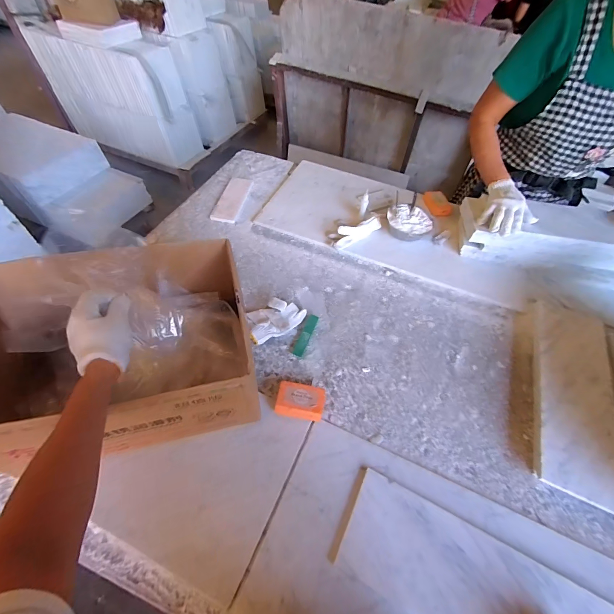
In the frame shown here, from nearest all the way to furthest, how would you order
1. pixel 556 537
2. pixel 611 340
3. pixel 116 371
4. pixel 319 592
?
pixel 116 371 → pixel 319 592 → pixel 556 537 → pixel 611 340

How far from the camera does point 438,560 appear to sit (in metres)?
0.498

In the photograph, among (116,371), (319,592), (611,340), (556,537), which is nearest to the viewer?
(116,371)

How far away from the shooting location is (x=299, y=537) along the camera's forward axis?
51.0 cm

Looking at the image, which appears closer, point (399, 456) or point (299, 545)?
point (299, 545)

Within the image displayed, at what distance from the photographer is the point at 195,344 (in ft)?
1.951

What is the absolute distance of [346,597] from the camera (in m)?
0.473

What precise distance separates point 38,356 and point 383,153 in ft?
6.537

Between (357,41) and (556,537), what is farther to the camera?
(357,41)

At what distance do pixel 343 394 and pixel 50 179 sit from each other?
2.046 meters

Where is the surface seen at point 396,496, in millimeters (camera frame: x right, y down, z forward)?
(156, 329, 547)

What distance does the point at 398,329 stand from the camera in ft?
2.559

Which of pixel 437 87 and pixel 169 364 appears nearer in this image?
pixel 169 364

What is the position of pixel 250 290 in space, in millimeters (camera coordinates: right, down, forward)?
(-146, -40, 826)

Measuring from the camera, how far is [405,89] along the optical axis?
162.8cm

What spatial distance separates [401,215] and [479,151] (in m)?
0.290

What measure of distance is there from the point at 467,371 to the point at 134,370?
2.282ft

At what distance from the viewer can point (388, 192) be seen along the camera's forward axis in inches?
43.01

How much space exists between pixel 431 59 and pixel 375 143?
0.534m

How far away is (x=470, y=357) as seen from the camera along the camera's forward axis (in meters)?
0.747

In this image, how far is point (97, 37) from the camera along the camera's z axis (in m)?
1.882

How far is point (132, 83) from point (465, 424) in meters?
2.523

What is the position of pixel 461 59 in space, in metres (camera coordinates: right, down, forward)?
(0.699, -1.120, 1.452)
